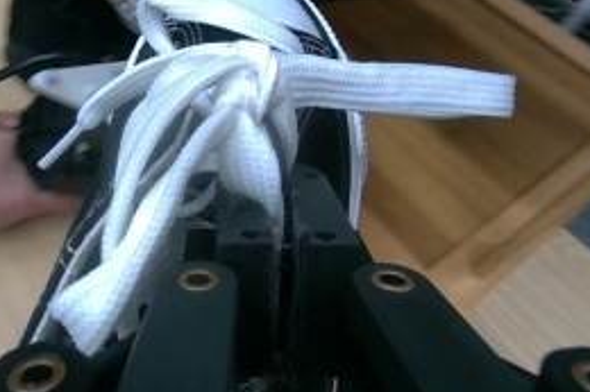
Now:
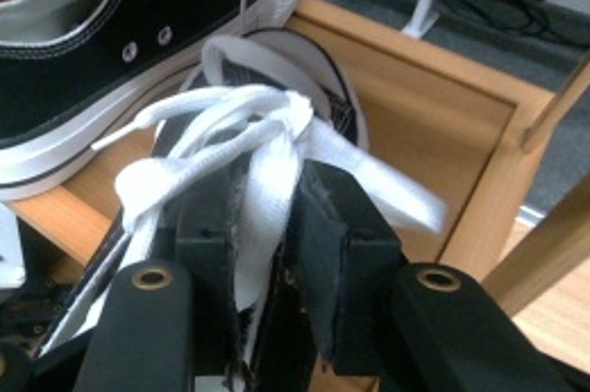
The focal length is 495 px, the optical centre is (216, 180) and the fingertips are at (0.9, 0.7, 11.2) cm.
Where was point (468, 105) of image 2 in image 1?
[588, 93]
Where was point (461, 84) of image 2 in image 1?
[588, 76]
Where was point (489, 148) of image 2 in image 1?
out of view
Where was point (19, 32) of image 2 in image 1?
out of view
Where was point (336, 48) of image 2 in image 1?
[472, 12]
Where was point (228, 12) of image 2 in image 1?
out of view
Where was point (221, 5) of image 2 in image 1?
out of view
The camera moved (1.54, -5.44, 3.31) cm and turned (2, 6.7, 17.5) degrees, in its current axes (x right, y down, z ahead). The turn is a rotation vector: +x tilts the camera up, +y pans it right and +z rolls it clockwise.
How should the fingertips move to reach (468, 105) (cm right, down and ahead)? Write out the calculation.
In image 1: (588, 93)
Lens distortion: small
With the camera's turn undone = (588, 93) rotated by (-2, -6.7, -17.5) degrees = (466, 25)
Shift in y = 25 - 105 = -80 px
Pixels from centre = 25 - 180 = -155 px
Depth = (focal length * move down - pixels from centre * move ahead) / shift = (495 * (-5.44) - (-155) * 3.31) / (-80) = (-2692.8 - (-513.05)) / (-80) = -2179.75 / (-80) = 27.2 cm
Right of the camera = (x - centre x) * depth / focal length = (468 - 216) * 27.2 / 495 = 13.8 cm
Down from the camera = (y - centre y) * depth / focal length = (105 - 180) * 27.2 / 495 = -4.1 cm
Offset = (right, down, depth) - fingertips = (13.8, -4.1, 27.2) - (0.9, 0.7, 11.2) = (12.9, -4.8, 16.0) cm
Between the fingers? no
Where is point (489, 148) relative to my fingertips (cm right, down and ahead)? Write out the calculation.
In image 1: out of view, so can't triangulate
Estimated depth ~ 24.5 cm
Right of the camera = (x - centre x) * depth / focal length = (489 - 216) * 24.5 / 495 = 13.5 cm
Down from the camera = (y - centre y) * depth / focal length = (148 - 180) * 24.5 / 495 = -1.6 cm
Offset = (right, down, depth) - fingertips = (13.5, -1.6, 24.5) - (0.9, 0.7, 11.2) = (12.6, -2.3, 13.3) cm
Between the fingers? no
